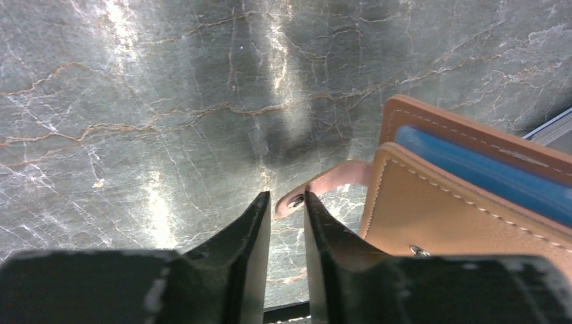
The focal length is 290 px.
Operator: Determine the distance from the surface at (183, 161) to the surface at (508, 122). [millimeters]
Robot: Roughly 196 millimeters.
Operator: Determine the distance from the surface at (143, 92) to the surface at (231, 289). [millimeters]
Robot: Roughly 91 millimeters.
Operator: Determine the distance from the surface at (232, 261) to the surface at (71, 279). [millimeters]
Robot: Roughly 39 millimeters.
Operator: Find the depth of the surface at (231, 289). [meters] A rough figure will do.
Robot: Roughly 0.06 meters from the viewpoint.
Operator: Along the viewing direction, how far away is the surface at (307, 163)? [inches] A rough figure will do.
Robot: Roughly 6 inches.
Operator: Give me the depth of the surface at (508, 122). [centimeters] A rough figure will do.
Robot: About 18 centimeters.
